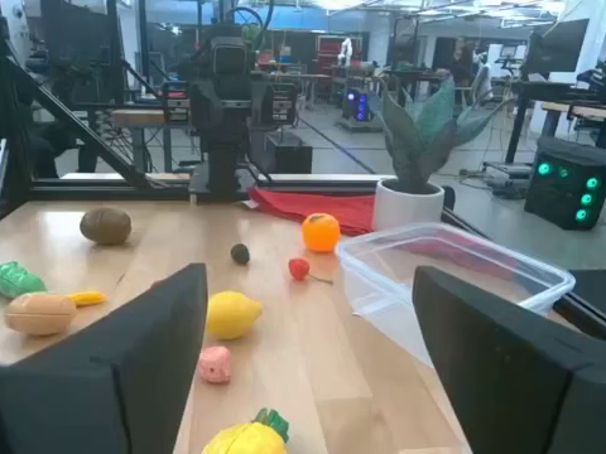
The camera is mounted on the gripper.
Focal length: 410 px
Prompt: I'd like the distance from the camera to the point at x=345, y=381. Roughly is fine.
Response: roughly 13 in

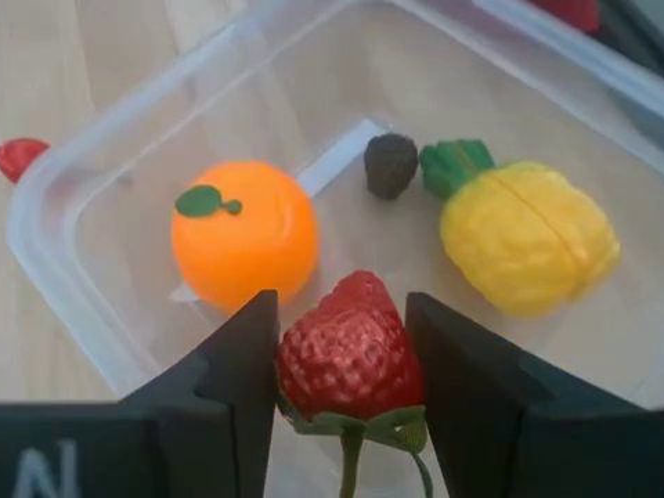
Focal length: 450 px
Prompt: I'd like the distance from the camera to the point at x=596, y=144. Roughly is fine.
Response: roughly 9 in

